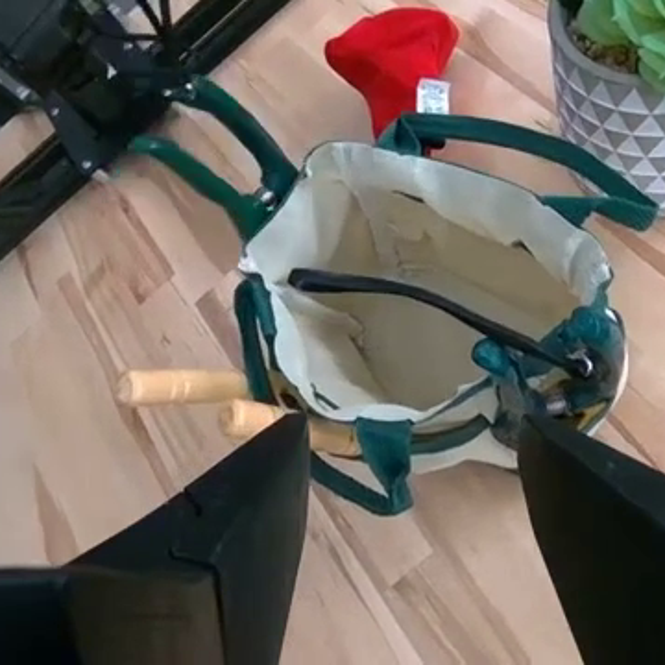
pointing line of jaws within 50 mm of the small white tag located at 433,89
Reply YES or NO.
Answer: NO
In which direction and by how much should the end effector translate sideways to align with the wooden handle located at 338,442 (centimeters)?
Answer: left: 2.4 cm
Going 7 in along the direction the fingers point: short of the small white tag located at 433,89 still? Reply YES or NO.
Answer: YES
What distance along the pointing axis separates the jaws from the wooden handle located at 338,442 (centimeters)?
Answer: approx. 13.7 cm
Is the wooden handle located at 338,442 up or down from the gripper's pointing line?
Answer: down
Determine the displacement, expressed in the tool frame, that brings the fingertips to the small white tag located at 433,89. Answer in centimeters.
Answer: right: 3.4 cm, up: 6.8 cm, forward: 35.4 cm
